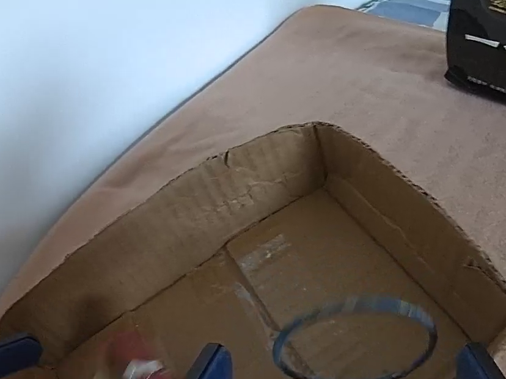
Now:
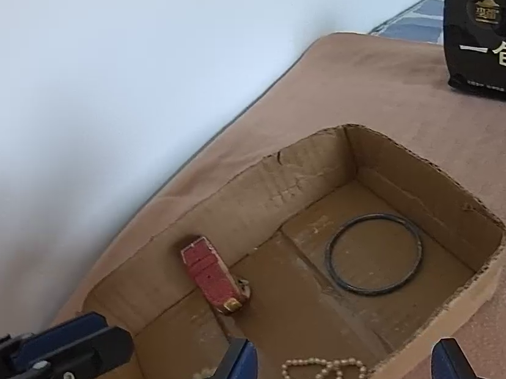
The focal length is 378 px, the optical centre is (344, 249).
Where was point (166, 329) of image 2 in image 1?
[89, 361]
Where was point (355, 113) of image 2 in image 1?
[330, 101]
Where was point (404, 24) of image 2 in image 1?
[398, 3]
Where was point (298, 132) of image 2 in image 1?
[261, 118]
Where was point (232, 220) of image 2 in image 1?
[165, 235]
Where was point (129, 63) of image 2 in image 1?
[72, 26]
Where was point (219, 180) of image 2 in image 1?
[163, 172]
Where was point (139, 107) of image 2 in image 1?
[80, 78]
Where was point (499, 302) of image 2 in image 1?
hidden
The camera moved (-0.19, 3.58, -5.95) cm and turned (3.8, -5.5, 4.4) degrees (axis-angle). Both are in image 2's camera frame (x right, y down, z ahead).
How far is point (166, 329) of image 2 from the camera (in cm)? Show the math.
Match in image 1: (89, 361)
Lens distortion: too large to triangulate
Depth ≈ 26.7 cm
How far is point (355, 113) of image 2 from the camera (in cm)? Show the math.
Match in image 1: (330, 101)
Lens distortion: too large to triangulate
Depth ≈ 39.7 cm
